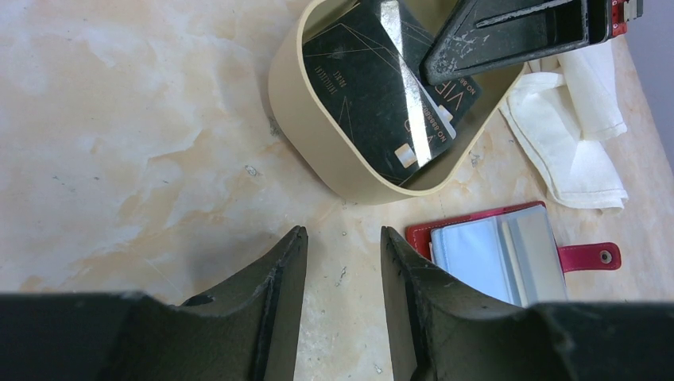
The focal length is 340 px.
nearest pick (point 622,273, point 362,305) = Point 362,305.
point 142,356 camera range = 35 mm.
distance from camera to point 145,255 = 131 mm.
